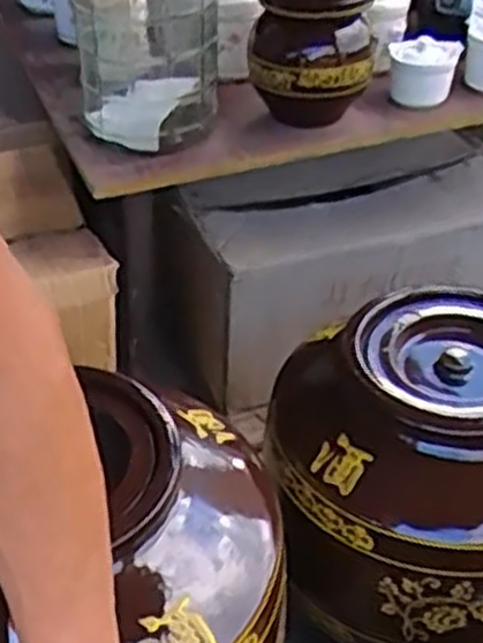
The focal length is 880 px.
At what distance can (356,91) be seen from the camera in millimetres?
1284

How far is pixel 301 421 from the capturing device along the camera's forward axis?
113.0 centimetres

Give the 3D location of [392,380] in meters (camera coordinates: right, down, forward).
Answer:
(0.164, 0.066, 0.983)

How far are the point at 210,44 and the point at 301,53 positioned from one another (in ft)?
0.41

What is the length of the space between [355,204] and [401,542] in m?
0.85

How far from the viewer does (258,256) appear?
1415 mm

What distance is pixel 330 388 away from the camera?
109.6 cm

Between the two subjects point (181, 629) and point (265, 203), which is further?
point (265, 203)

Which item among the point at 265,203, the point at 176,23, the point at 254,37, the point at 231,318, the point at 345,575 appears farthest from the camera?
the point at 265,203

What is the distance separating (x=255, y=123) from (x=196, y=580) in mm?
732

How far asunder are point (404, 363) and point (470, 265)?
0.55m

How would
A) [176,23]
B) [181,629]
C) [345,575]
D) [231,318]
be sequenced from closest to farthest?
[181,629], [345,575], [176,23], [231,318]

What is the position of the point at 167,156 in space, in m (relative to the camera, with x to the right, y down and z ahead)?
(-0.103, -0.226, 1.234)

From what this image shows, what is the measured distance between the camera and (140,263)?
59.98 inches

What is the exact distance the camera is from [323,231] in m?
1.58

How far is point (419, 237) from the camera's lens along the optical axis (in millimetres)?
1568

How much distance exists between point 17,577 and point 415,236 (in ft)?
4.09

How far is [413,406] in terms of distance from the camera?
94.4cm

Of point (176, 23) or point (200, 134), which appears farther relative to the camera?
point (200, 134)

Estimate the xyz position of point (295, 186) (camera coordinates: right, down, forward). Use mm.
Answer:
(94, -238, 1611)

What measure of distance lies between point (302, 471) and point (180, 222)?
0.59 m

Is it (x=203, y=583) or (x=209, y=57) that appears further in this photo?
(x=209, y=57)

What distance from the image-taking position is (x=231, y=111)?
1.38 metres
